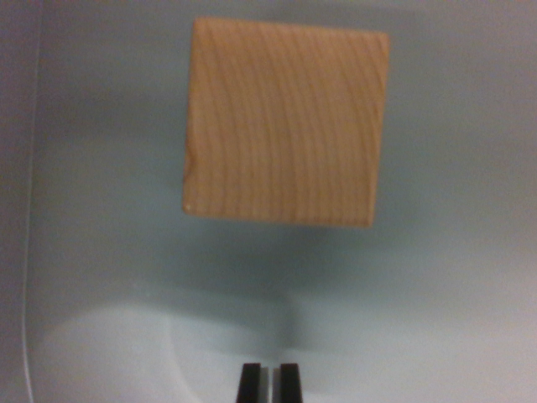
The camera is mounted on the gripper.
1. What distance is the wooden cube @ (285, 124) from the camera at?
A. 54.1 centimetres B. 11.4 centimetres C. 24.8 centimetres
B. 11.4 centimetres
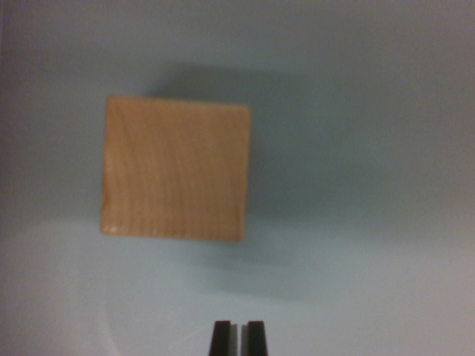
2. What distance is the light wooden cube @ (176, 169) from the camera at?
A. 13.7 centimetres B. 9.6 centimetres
A. 13.7 centimetres
